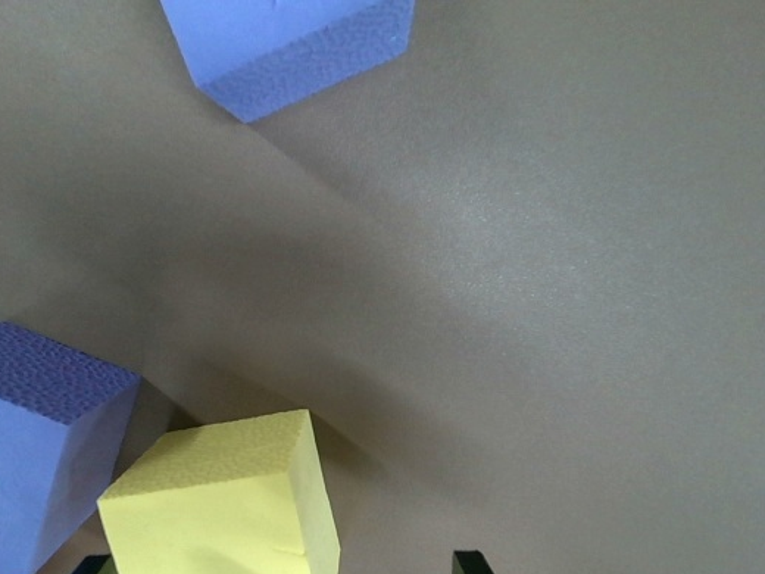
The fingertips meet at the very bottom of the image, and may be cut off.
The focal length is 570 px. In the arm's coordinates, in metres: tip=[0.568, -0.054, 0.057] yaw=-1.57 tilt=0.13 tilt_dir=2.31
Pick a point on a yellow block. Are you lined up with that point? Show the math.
Yellow block: pixel (224, 561)
Spot straight below the gripper: (287, 553)
Error right in the image: about -0.019 m
Error up in the image: about -0.003 m
Image right, in the arm's axes = (cos(yaw), sin(yaw)) = (cos(-1.57), sin(-1.57)) = (0.001, -1.000)
Image up, in the arm's axes = (-sin(yaw), cos(yaw)) = (1.000, 0.001)
Move = error right * image right + error up * image up = -0.019 * (0.001, -1.000) + (-0.003) * (1.000, 0.001) = (-0.003, 0.019) m
Target = tip + move = (0.568, -0.054) + (-0.003, 0.019) = (0.565, -0.035) m
Length of the move = sqrt((-0.003)^2 + 0.019^2) = 0.019 m
Lined up (within 0.02 m)? 0.019 < 0.02, so yes
